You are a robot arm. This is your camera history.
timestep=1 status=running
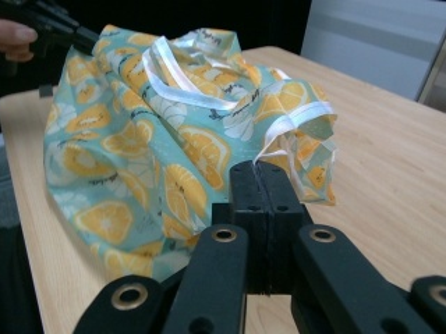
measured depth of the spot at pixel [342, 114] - 47 centimetres.
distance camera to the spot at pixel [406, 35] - 130 centimetres.
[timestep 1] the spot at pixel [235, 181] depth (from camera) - 10 centimetres.
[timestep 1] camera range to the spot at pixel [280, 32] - 156 centimetres.
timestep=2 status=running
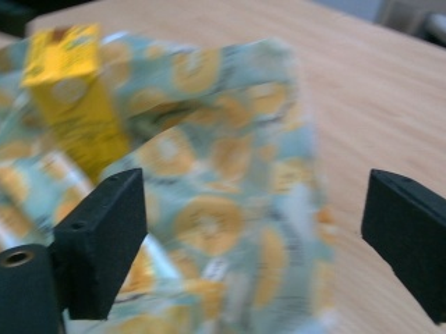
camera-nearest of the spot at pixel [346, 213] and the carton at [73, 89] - The carton at [73, 89].
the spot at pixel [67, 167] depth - 20 centimetres.
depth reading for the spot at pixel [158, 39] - 42 centimetres.
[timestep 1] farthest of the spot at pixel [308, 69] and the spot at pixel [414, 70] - The spot at pixel [414, 70].
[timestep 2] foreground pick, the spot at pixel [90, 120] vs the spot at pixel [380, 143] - The spot at pixel [90, 120].
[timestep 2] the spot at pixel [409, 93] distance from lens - 34 centimetres.
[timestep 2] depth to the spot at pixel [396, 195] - 8 centimetres.
